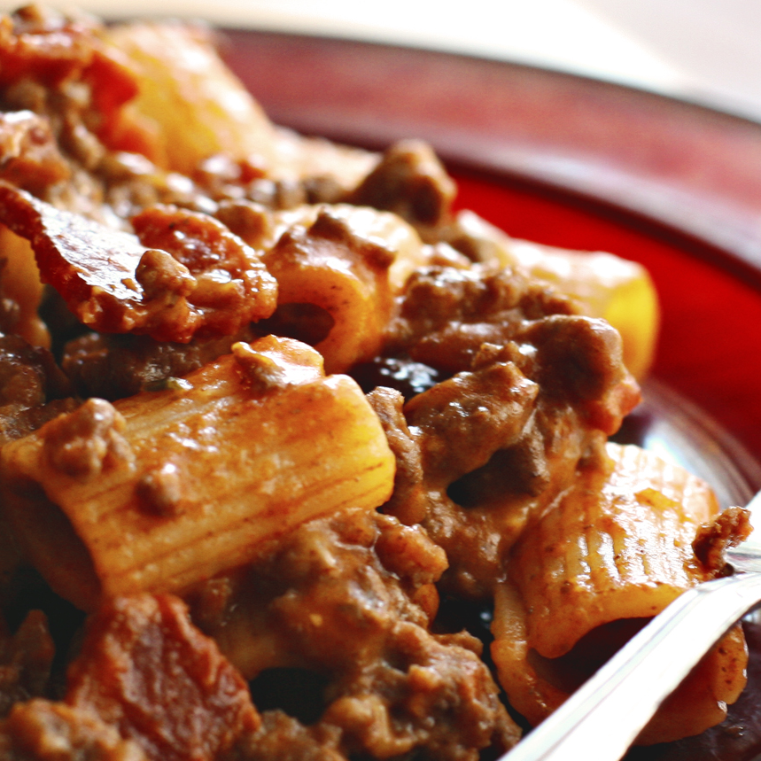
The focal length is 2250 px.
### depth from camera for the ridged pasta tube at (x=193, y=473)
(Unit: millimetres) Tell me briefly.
That's 227 mm.

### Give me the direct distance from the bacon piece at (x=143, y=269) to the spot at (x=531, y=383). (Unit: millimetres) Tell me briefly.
About 45 mm apart.

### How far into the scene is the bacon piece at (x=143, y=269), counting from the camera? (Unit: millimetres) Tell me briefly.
I'd estimate 242 mm.

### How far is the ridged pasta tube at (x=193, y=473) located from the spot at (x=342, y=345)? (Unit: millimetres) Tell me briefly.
I get 35 mm.

